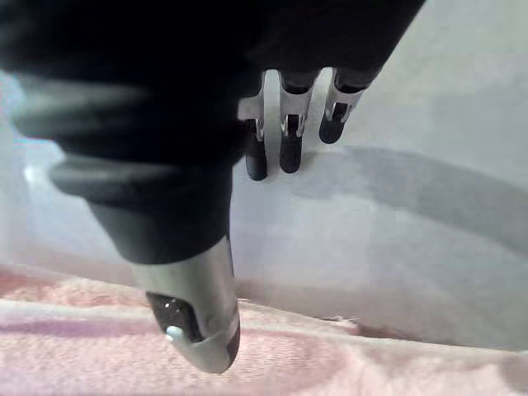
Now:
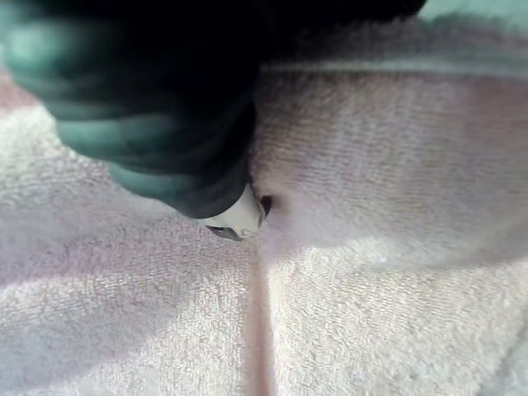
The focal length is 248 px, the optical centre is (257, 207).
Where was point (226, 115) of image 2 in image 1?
on the gripper
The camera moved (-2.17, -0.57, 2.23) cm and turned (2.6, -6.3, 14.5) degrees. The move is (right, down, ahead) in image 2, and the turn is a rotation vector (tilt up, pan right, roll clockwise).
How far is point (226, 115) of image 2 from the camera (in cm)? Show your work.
Match in image 1: it moves with the camera, so can't triangulate
Depth by eye ~ 5.2 cm
